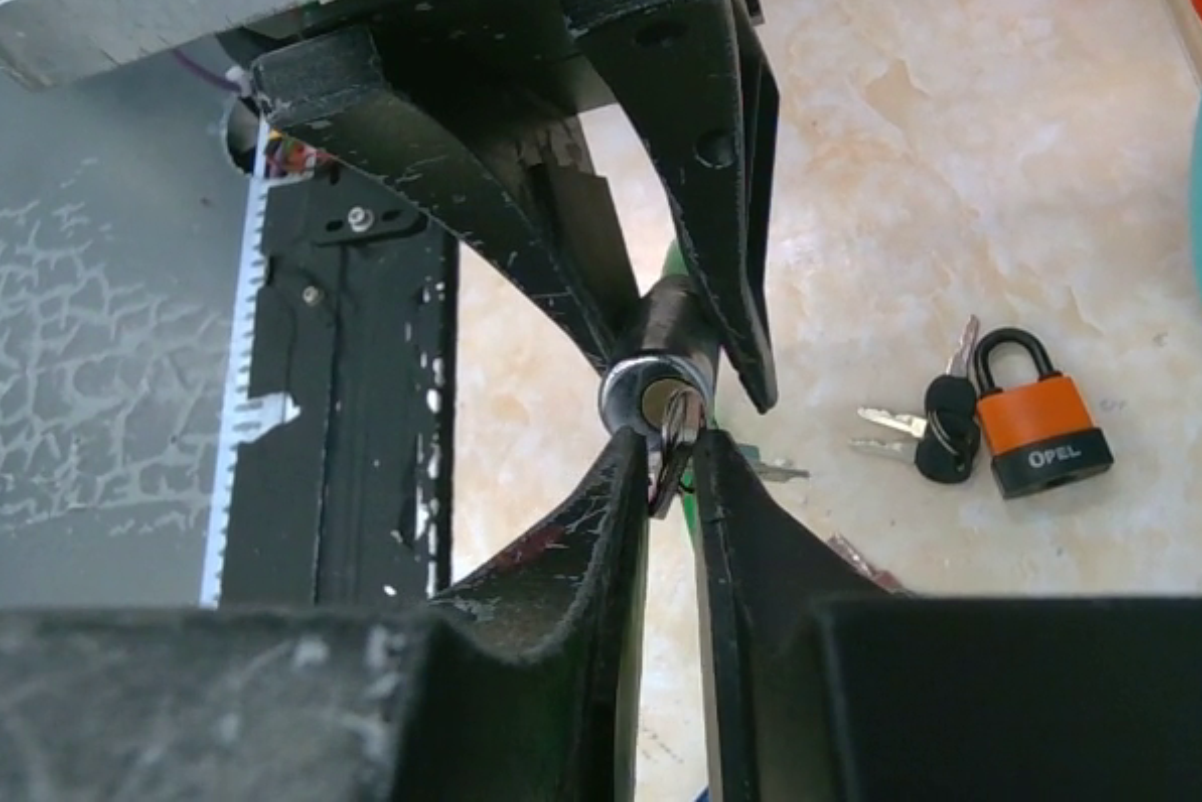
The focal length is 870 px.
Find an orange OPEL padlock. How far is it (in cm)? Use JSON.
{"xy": [1047, 444], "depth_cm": 35.7}
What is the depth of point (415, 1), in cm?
12.3
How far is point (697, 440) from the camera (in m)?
0.146
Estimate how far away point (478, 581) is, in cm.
8.4
